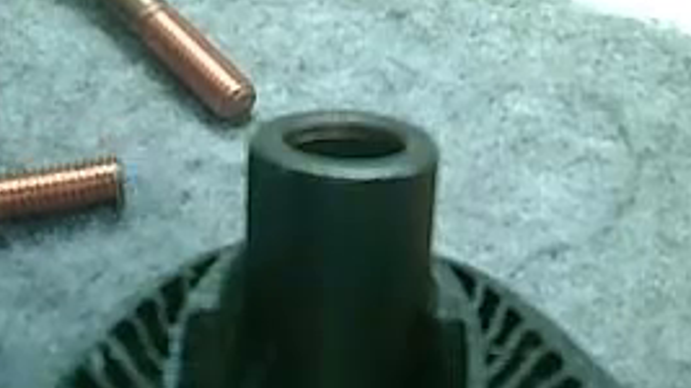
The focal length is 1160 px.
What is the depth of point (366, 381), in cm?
11.6
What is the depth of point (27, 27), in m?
0.252
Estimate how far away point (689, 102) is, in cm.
24.8
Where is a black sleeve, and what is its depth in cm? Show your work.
Location: (337, 218)
Edges: (244, 302), (437, 318)
Size in pixels = sqrt((437 - 244)^2 + (318 - 302)^2) = 194 px
Physical size: about 2.0 cm
Depth = focal length * physical size / size in pixels = 1160 * 2.0 / 194 = 12.0 cm
